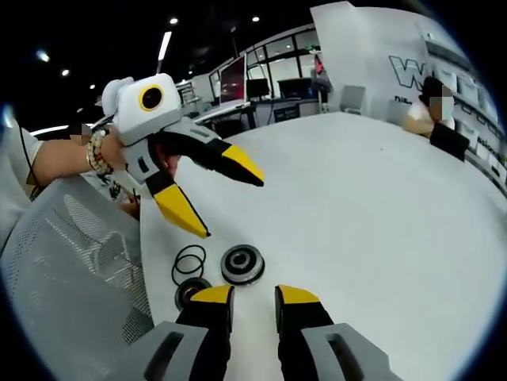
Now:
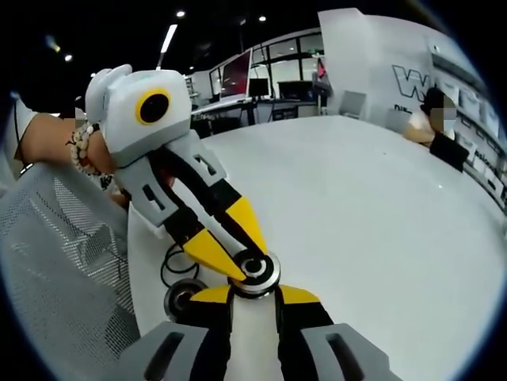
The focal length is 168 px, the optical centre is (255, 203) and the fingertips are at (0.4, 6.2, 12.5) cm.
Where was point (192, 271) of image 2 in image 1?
[198, 271]
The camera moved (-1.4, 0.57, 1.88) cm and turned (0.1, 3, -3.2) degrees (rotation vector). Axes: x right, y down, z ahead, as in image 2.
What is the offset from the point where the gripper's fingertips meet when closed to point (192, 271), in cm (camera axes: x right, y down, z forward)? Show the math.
Match in image 1: (198, 271)
Lens distortion: too large to triangulate
Depth ≈ 14.6 cm
Right of the camera ≈ -6.0 cm
Down from the camera ≈ 6.6 cm
Offset = (right, down, depth) − fingertips = (-6.0, 6.6, 14.6) − (0.4, 6.2, 12.5) = (-6.4, 0.4, 2.1) cm
Between the fingers? no
